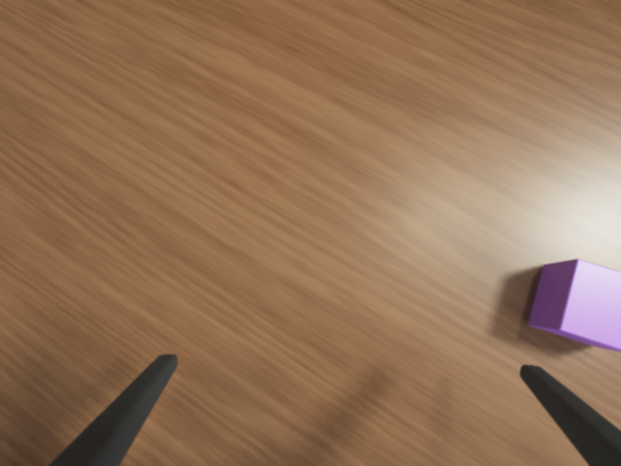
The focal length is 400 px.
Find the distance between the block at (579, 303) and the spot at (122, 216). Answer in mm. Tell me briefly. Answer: Estimated: 207 mm.
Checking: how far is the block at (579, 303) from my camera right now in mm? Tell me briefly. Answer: 148 mm from the camera.
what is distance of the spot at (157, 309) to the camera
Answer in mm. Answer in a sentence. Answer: It's roughly 193 mm from the lens.
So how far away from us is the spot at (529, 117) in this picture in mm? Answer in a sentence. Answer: I'd say 189 mm.
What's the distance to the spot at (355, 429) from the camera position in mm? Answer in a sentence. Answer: The camera is 175 mm from the spot at (355, 429).
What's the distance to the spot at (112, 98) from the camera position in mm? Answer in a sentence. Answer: The spot at (112, 98) sits about 215 mm away.
